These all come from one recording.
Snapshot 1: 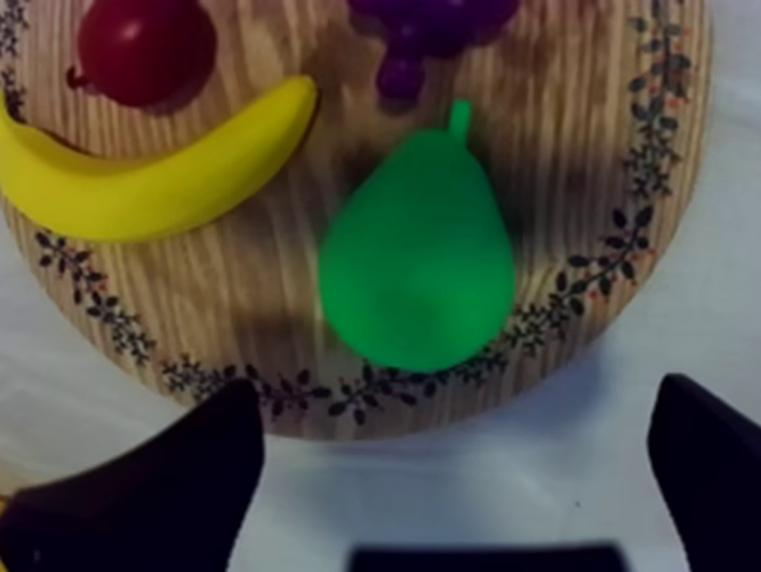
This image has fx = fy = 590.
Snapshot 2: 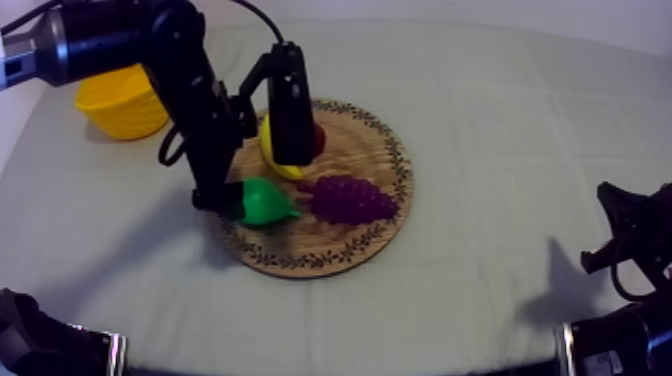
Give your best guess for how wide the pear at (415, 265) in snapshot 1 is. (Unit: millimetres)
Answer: 69 mm
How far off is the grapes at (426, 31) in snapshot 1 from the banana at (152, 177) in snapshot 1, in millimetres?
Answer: 116 mm
